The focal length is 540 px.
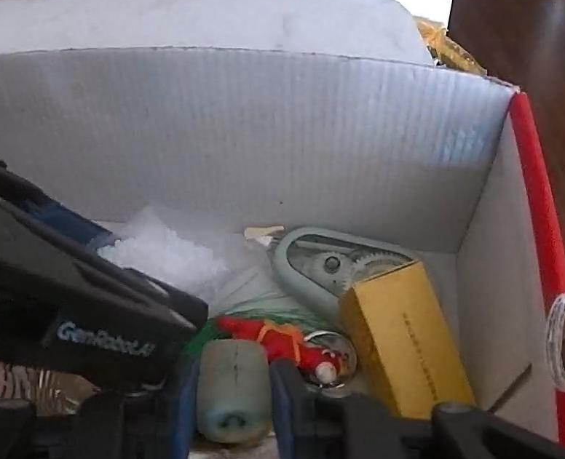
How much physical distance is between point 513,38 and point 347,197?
1887 millimetres

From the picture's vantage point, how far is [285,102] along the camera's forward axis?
228 mm

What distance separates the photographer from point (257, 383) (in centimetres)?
13.2

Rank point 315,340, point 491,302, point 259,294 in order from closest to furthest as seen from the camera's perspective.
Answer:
point 491,302 → point 315,340 → point 259,294

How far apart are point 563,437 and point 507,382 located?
0.166 ft

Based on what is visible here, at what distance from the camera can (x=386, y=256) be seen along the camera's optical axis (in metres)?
0.27

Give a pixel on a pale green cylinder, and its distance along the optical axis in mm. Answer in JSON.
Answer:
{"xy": [232, 383], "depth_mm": 130}

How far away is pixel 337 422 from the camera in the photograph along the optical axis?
9.7 centimetres

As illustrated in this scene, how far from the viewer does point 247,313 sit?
24.3cm

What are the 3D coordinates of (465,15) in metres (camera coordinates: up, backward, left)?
(0.817, -1.886, -0.709)

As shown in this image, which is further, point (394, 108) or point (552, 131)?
point (552, 131)

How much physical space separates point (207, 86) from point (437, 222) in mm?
132

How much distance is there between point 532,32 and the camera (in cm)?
184.4

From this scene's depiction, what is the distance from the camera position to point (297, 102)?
0.23 m

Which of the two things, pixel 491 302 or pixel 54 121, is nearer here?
pixel 491 302

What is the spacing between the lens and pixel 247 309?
0.25m

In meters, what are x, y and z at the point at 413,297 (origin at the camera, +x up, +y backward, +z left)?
(-0.026, -0.209, -0.052)

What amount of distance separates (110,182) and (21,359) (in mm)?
191
